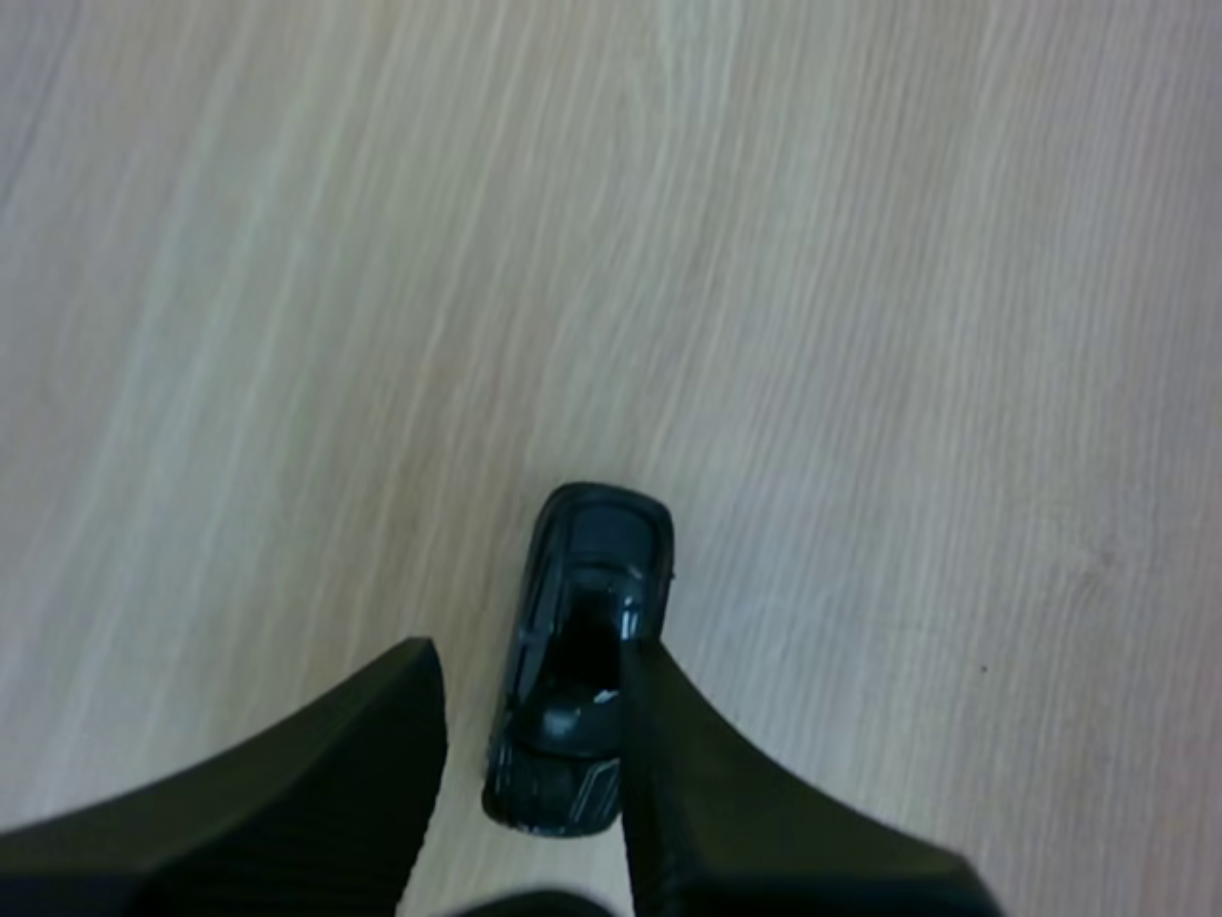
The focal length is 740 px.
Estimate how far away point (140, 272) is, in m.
0.14
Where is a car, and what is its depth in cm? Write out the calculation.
Location: (583, 575)
Endpoints: (543, 833), (617, 488)
Apparent size = √((617 - 543)² + (833 - 488)²) = 353 px
Actual size ≈ 6.7 cm
Distance = focal length · actual size / apparent size = 740 · 6.7 / 353 = 14.0 cm
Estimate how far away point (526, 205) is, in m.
0.16
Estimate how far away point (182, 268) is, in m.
0.14
